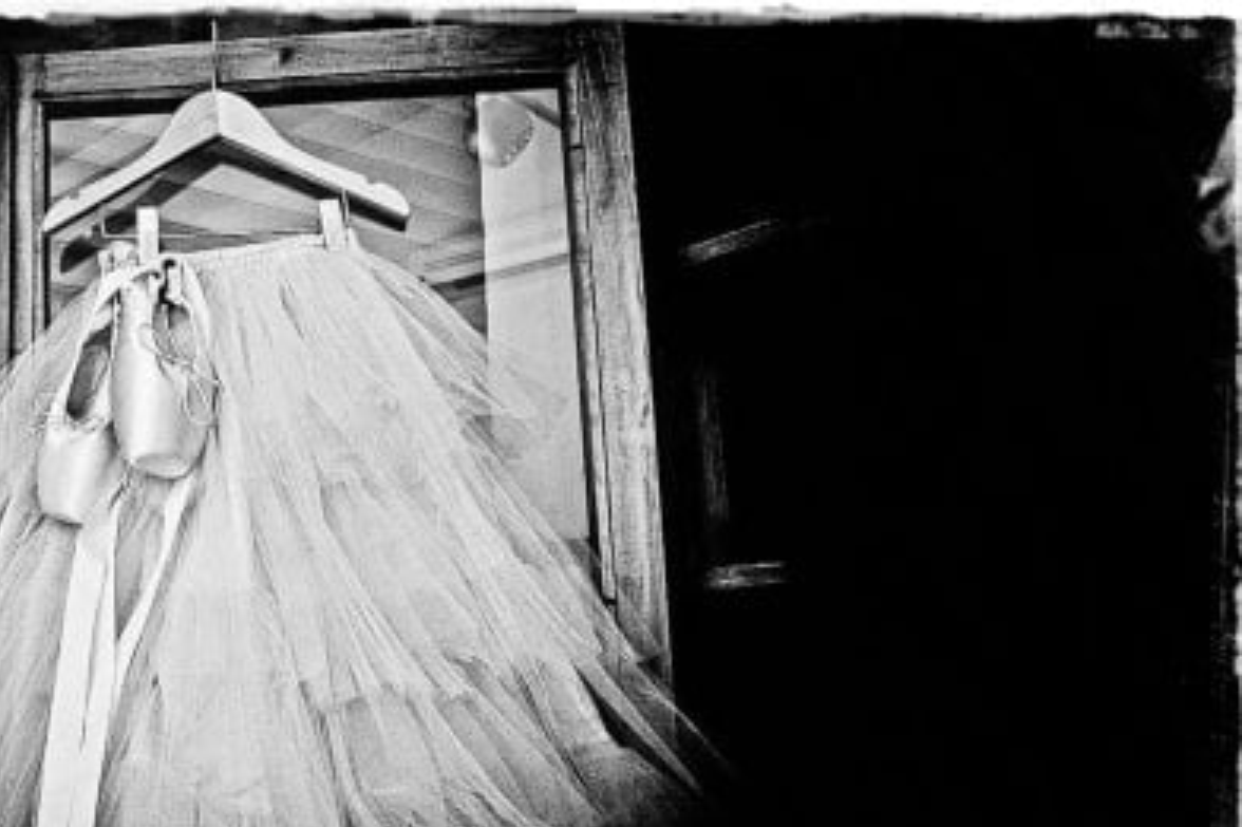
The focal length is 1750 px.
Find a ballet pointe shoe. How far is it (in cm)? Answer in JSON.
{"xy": [80, 435], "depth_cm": 205.5}
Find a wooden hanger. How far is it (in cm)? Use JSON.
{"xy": [242, 137], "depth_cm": 215.6}
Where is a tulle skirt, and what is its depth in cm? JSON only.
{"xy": [289, 654], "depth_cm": 196.2}
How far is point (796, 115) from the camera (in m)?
2.21
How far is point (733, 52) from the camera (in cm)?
213.4
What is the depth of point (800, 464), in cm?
222.7
